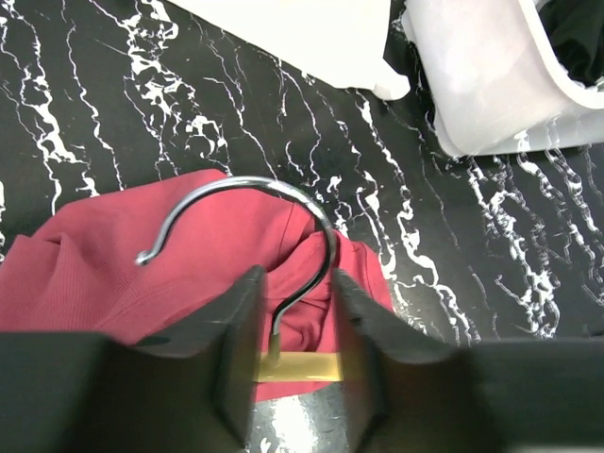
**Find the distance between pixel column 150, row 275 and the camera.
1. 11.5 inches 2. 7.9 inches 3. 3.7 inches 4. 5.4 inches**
1.

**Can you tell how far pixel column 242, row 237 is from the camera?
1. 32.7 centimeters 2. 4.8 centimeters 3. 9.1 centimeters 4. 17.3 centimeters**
1.

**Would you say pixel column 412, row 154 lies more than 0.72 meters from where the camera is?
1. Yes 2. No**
2.

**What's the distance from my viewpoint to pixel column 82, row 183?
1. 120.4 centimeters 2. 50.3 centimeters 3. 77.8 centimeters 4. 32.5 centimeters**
4.

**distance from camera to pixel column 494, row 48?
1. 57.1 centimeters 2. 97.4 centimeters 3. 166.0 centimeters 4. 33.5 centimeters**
4.

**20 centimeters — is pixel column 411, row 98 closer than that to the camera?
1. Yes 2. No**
2.

